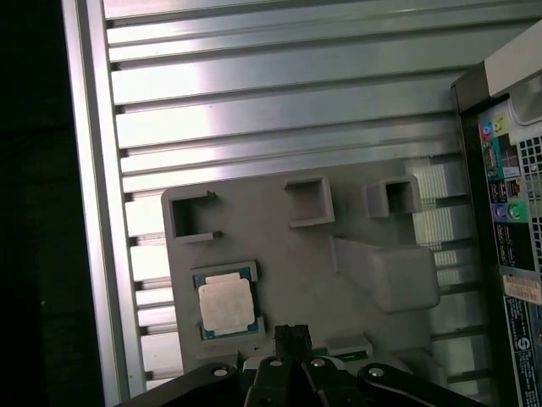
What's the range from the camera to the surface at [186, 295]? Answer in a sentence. Looking through the camera, the surface at [186, 295] is about 11.4 in away.
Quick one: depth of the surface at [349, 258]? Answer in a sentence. Looking through the camera, the surface at [349, 258] is about 9.5 in away.
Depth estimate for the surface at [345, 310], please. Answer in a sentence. The depth of the surface at [345, 310] is 11.6 in.
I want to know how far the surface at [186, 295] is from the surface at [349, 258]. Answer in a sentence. The vector from the surface at [186, 295] to the surface at [349, 258] has a length of 5.7 in.
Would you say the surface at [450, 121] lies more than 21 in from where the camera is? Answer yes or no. No
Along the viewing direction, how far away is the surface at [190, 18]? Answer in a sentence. From the lens, the surface at [190, 18] is about 12.0 in away.
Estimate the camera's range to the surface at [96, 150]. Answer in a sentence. The range from the camera to the surface at [96, 150] is 11.7 in.
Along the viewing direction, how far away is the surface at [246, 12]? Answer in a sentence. From the lens, the surface at [246, 12] is about 12.0 in away.
